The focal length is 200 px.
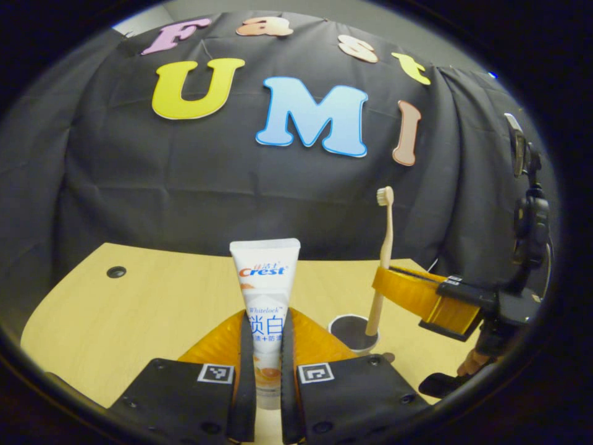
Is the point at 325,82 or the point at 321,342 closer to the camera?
the point at 321,342

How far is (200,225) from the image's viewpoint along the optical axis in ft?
2.21

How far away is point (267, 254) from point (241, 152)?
635 mm

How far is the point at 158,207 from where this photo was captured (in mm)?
604

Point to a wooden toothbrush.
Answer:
(385, 247)

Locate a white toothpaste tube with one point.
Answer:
(265, 277)

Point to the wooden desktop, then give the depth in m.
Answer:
(136,309), 0.266 m

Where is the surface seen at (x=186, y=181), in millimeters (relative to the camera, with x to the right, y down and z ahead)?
(-389, -173, 618)

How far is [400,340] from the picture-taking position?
323 millimetres

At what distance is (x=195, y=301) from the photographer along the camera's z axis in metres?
0.36

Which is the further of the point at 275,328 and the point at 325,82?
the point at 325,82

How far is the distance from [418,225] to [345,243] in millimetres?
414

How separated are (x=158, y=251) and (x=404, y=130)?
1091mm

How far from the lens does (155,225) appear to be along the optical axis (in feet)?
2.02

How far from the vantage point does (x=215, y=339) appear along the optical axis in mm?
87

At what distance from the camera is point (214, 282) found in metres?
0.44

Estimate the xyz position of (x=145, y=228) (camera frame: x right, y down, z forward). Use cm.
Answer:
(-58.0, 2.3, 60.2)

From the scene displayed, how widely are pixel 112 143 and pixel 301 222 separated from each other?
866mm

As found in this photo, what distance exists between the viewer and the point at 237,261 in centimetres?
10.8

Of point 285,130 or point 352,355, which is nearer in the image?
point 352,355

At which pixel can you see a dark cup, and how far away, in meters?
[351,333], 0.244 meters
